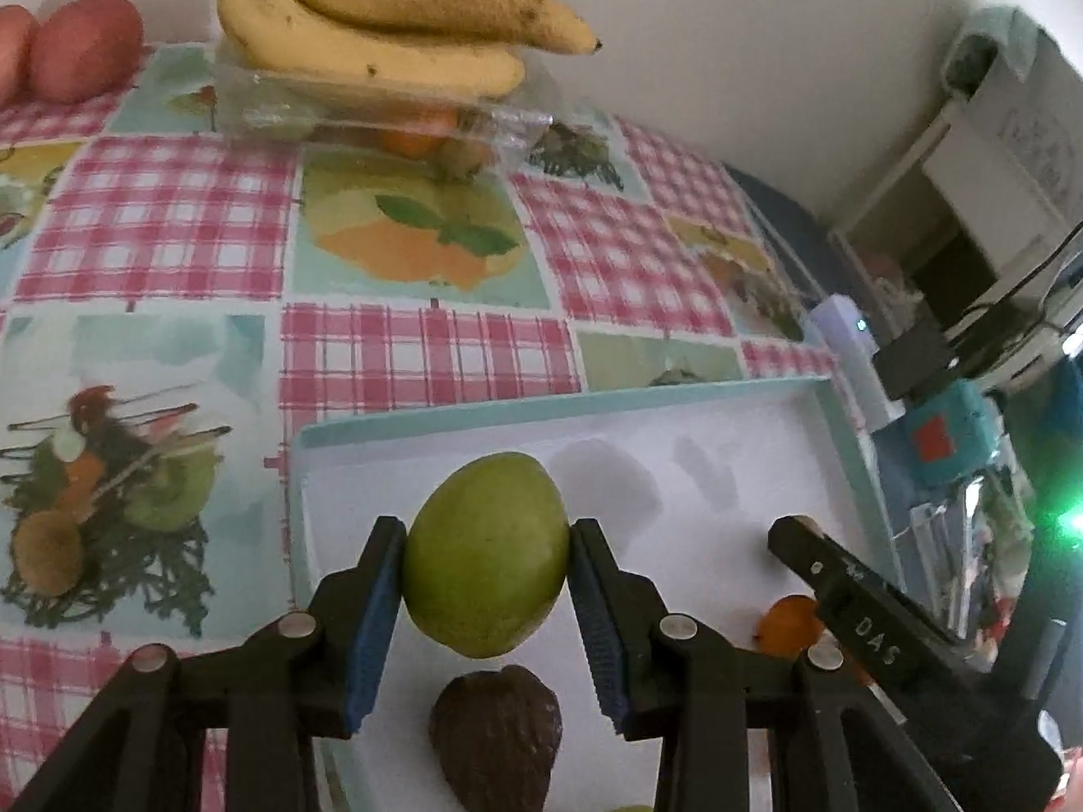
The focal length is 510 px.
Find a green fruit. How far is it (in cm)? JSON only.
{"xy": [488, 540], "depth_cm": 10.6}
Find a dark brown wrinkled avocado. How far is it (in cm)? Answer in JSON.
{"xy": [497, 726], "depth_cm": 11.3}
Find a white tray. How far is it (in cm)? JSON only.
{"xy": [684, 473], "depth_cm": 21.6}
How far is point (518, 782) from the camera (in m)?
0.11
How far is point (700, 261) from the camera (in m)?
0.31
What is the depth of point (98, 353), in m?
0.15
